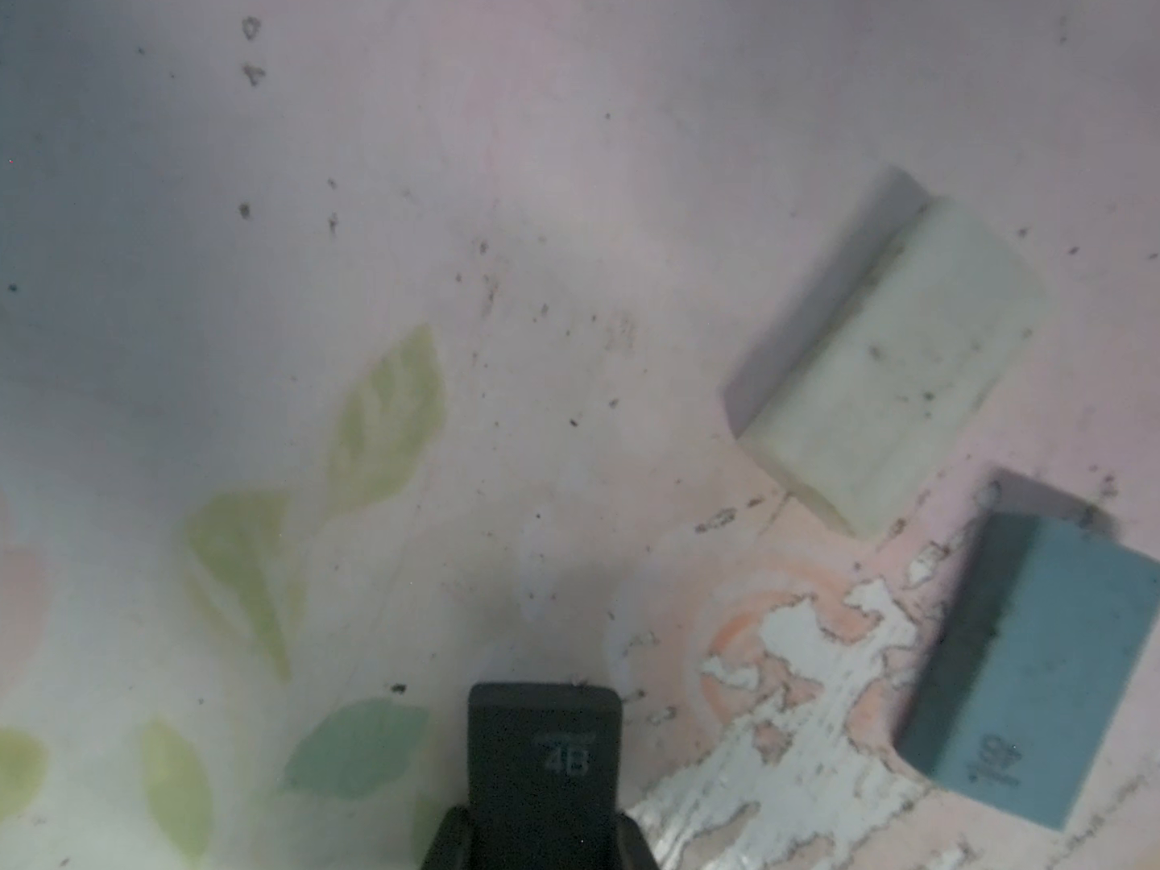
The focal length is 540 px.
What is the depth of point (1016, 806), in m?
0.087
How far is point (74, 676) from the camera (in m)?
0.092
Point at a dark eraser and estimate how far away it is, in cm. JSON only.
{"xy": [544, 742], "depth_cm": 8.6}
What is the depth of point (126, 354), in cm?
8.8
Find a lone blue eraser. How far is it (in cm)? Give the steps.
Position in the image: (1034, 683)
Edge pixels: (972, 798), (1088, 522)
Size in the image = √((1088 − 972)² + (798 − 522)²) = 299 px
Actual size ≈ 4.4 cm
Distance = focal length × actual size ÷ size in the image = 540 × 4.4 ÷ 299 = 7.9 cm
